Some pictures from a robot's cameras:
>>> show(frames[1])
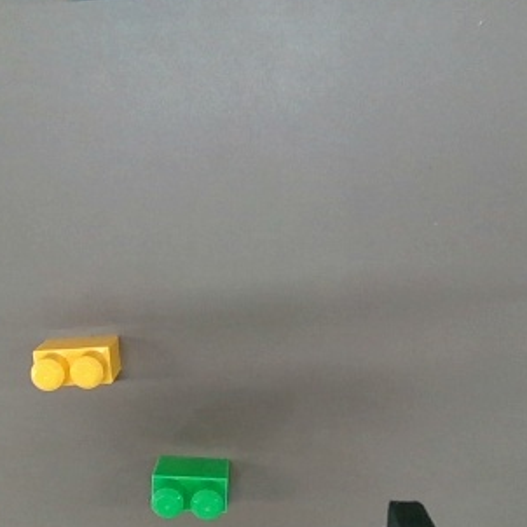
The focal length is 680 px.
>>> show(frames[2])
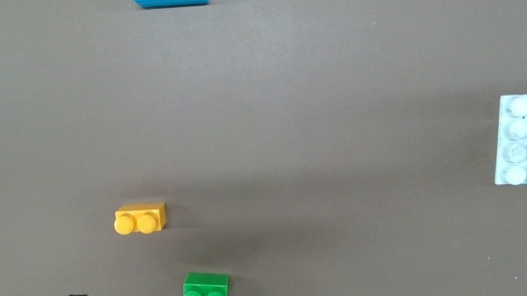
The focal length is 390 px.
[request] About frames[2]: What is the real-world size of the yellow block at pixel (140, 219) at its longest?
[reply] Roughly 2.7 in.
